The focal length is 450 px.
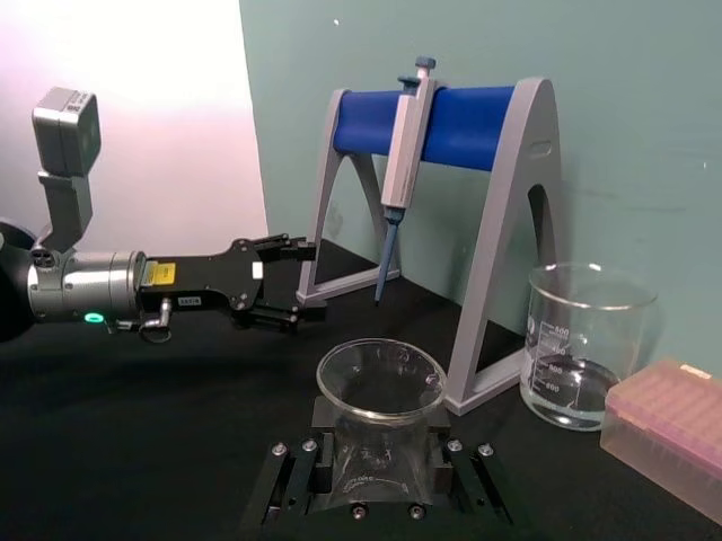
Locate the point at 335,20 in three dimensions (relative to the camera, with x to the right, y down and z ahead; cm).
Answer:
(-3.5, -38.4, 67.6)

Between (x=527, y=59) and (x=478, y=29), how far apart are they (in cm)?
7.3

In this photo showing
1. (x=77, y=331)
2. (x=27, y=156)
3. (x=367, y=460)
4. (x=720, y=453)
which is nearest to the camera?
(x=367, y=460)

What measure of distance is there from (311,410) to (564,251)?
0.276 m

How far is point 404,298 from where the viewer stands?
614mm

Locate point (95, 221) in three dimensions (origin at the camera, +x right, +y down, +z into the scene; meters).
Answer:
(-0.564, -0.106, 0.946)

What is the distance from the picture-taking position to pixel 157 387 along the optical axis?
43.7 cm

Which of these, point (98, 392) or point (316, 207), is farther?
point (316, 207)

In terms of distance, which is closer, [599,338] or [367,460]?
[367,460]

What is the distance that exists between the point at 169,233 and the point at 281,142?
1.128 ft

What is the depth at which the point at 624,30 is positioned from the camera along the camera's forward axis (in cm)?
34.9

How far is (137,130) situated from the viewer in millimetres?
927

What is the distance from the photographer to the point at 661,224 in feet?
1.180

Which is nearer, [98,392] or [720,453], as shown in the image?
[720,453]

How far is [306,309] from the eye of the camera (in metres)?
0.355

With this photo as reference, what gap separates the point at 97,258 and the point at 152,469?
16.8cm

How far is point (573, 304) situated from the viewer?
0.324 metres

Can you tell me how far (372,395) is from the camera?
0.571 feet

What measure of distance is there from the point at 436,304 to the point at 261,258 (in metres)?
0.271

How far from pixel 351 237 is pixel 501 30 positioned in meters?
0.427

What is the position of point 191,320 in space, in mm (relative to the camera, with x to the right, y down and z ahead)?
(-213, 64, 566)

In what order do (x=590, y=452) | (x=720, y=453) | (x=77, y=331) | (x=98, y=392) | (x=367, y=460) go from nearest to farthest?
1. (x=367, y=460)
2. (x=720, y=453)
3. (x=590, y=452)
4. (x=98, y=392)
5. (x=77, y=331)

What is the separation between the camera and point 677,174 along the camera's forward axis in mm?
342
